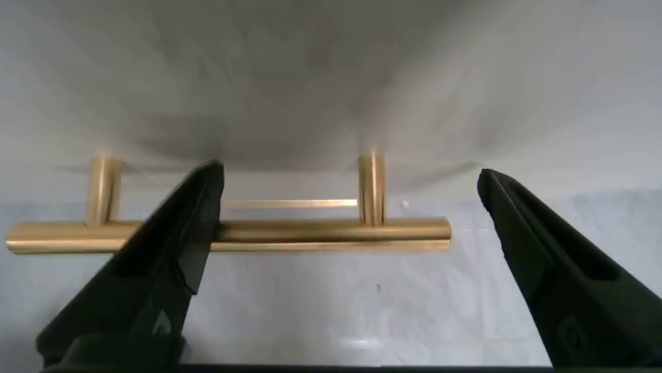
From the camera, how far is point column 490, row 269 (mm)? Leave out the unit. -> 588
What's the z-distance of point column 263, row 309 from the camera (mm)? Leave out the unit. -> 560
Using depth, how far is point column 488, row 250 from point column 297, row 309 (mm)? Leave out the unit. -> 349
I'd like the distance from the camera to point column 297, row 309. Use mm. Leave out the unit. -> 563
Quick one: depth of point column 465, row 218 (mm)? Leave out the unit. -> 597
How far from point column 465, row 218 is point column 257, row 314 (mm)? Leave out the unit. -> 395
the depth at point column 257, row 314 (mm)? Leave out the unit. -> 558
